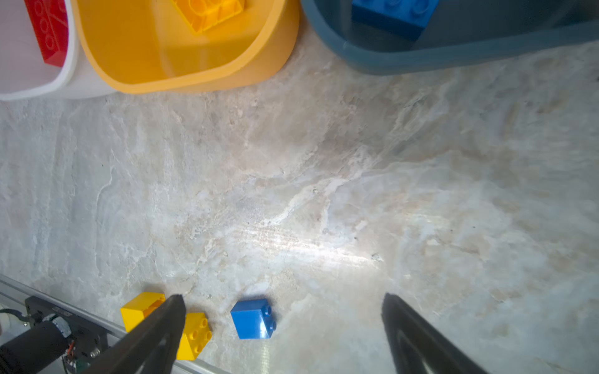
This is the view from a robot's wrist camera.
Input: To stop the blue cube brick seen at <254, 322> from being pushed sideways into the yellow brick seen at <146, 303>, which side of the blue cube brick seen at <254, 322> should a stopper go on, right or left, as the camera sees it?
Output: Left.
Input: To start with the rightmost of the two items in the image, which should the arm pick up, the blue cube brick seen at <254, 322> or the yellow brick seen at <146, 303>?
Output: The blue cube brick.
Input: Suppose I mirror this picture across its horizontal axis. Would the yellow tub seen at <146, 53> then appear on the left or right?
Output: Left.
